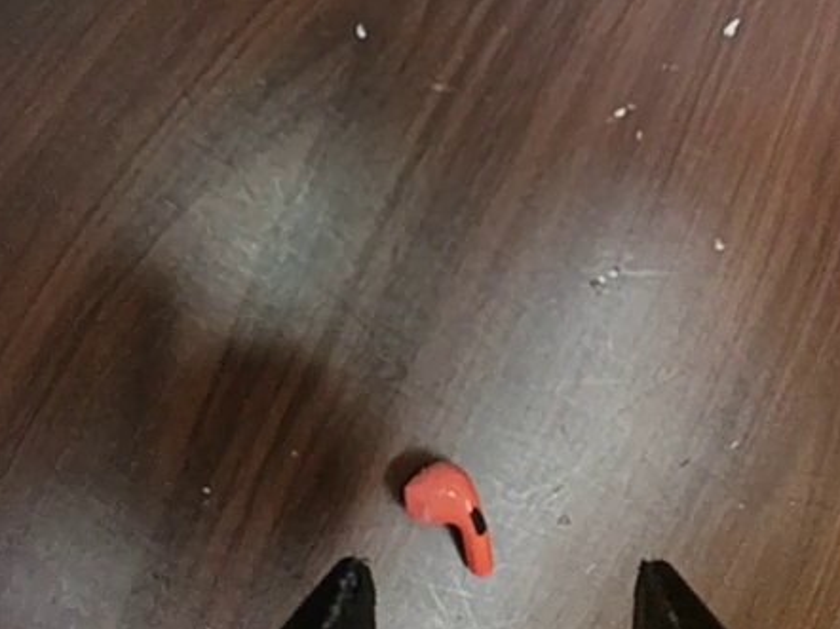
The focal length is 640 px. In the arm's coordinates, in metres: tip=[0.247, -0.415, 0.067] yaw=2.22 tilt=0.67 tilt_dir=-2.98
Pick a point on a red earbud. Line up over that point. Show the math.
Red earbud: at (439, 496)
Spot straight below the gripper: (426, 518)
Offset right in the picture: about 0.004 m
Offset up in the picture: about 0.005 m
Picture right, in the arm's axes = (cos(yaw), sin(yaw)) = (cos(2.22), sin(2.22)) = (-0.605, 0.797)
Picture up, in the arm's axes = (-sin(yaw), cos(yaw)) = (-0.797, -0.605)
Move = offset right * picture right + offset up * picture up = 0.004 * (-0.605, 0.797) + 0.005 * (-0.797, -0.605) = (-0.006, 0.000) m
Target = tip + move = (0.247, -0.415) + (-0.006, 0.000) = (0.241, -0.415) m
Length of the move = sqrt((-0.006)^2 + 0.000^2) = 0.006 m
Lined up already (within 0.02 m)? 0.006 < 0.02, so yes
